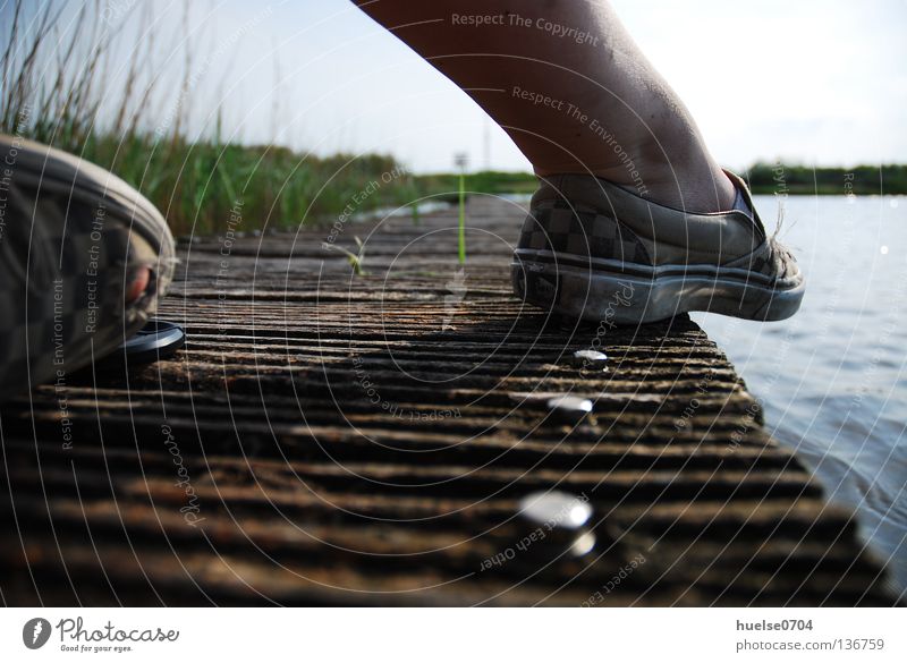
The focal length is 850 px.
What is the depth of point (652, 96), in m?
0.672
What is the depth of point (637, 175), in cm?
68.4
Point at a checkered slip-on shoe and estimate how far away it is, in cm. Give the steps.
Location: (647, 256)
Endpoints: (520, 240), (802, 274)
Size in pixels = sqrt((802 - 520)^2 + (274 - 240)^2) = 284 px
Physical size ≈ 23.0 cm
Depth = focal length * physical size / size in pixels = 850 * 23.0 / 284 = 68.8 cm
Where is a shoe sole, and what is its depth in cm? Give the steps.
Location: (647, 288)
Endpoints: (514, 281), (802, 299)
Size in pixels = sqrt((802 - 514)^2 + (299 - 281)^2) = 289 px
Physical size ≈ 23.5 cm
Depth = focal length * physical size / size in pixels = 850 * 23.5 / 289 = 69.1 cm
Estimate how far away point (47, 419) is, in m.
0.473
